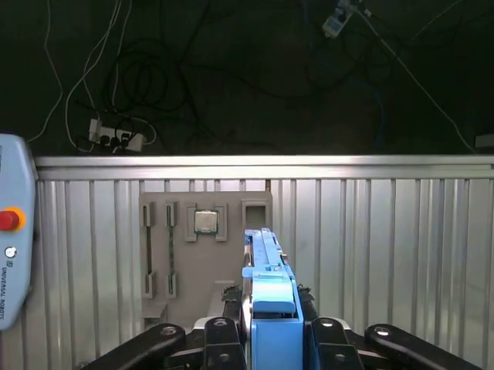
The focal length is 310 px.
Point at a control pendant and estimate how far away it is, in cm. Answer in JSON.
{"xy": [11, 240], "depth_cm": 44.9}
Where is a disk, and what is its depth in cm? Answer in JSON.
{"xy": [272, 309], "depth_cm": 12.5}
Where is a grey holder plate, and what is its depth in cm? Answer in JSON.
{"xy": [232, 266], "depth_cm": 48.0}
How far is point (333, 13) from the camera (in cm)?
125.2
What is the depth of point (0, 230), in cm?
43.1
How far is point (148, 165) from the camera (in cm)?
47.9
